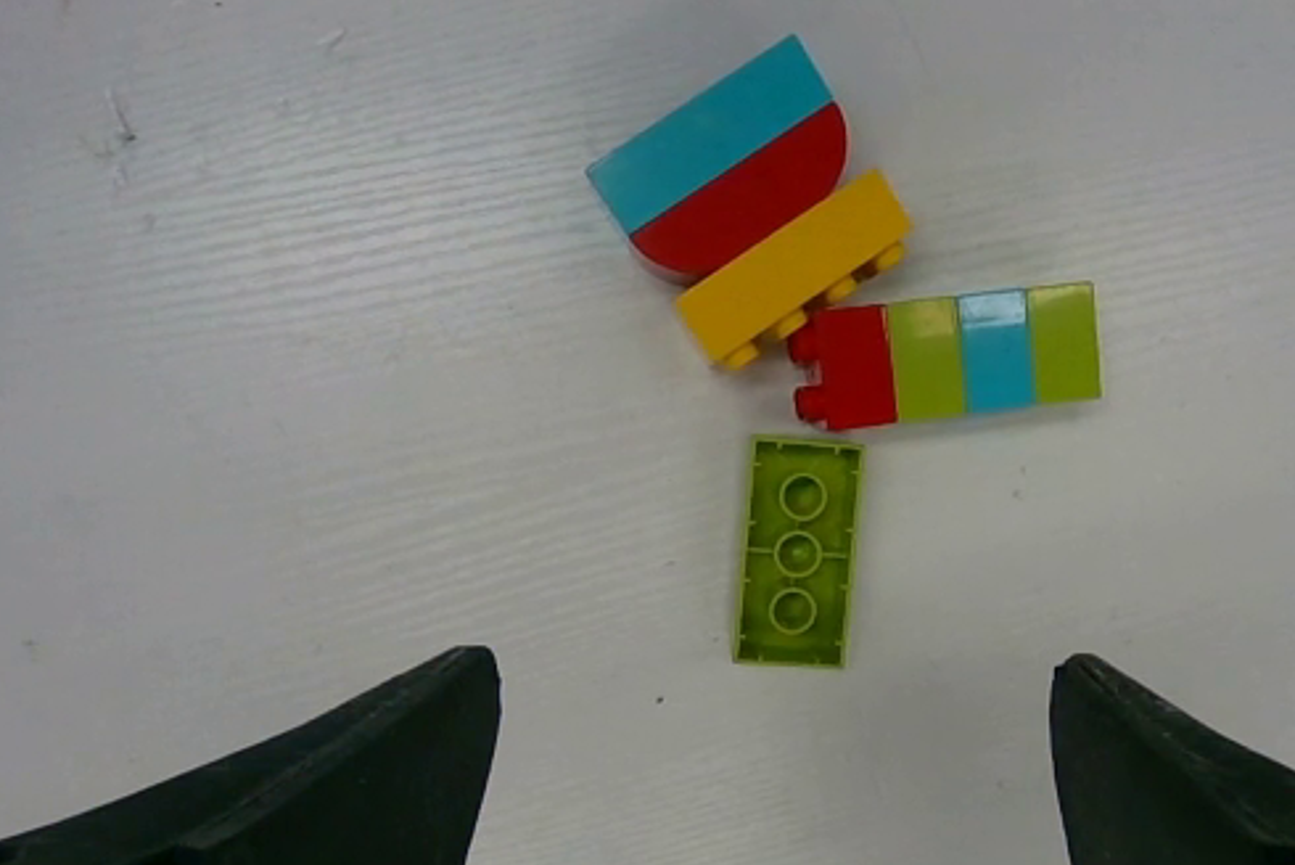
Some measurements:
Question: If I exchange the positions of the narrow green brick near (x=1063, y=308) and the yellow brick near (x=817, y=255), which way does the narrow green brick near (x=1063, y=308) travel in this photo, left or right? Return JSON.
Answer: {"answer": "left"}

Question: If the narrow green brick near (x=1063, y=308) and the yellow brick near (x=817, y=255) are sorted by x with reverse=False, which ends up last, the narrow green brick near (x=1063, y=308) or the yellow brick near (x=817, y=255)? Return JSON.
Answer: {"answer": "the narrow green brick"}

